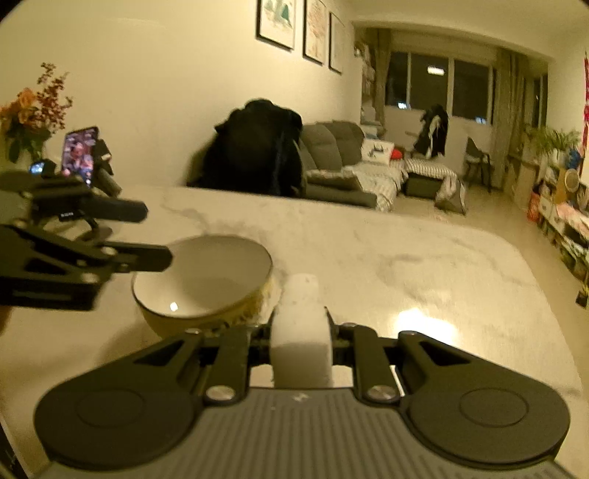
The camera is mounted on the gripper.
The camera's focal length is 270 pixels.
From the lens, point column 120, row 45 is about 65.2 centimeters away.
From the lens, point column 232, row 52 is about 126.3 centimeters away.
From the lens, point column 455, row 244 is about 39.0 centimeters away.
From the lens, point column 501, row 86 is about 388.8 centimeters away.
